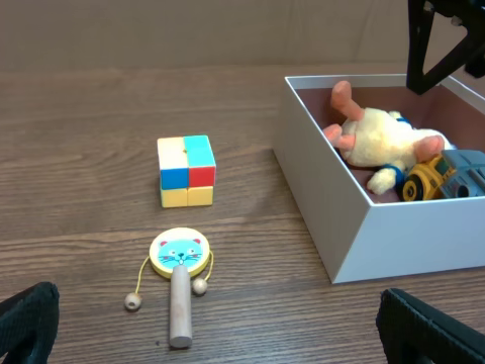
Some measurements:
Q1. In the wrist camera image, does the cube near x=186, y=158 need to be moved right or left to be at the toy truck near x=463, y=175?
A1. right

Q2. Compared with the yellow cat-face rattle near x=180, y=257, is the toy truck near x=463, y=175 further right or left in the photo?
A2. right

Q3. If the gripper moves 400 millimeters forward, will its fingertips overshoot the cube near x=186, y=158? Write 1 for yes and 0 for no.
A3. 1

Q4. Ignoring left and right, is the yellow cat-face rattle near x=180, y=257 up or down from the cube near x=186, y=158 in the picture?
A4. down

